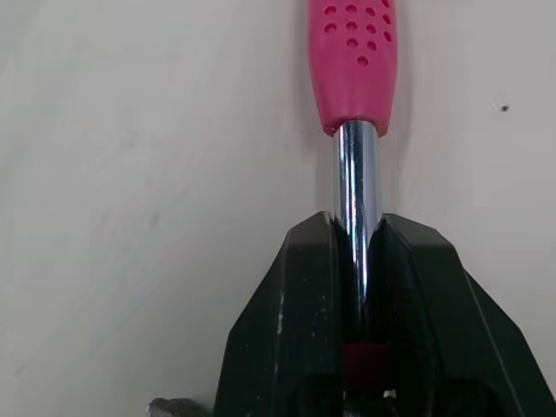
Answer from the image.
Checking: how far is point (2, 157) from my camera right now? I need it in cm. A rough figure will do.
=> That's 12 cm.
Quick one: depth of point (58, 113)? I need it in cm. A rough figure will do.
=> Close to 12 cm.
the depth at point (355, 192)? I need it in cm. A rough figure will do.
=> Estimated at 9 cm.
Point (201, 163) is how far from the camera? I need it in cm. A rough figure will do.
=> 11 cm from the camera.
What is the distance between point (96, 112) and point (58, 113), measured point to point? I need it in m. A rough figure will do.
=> It's about 0.01 m.
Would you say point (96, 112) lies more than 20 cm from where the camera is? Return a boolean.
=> false
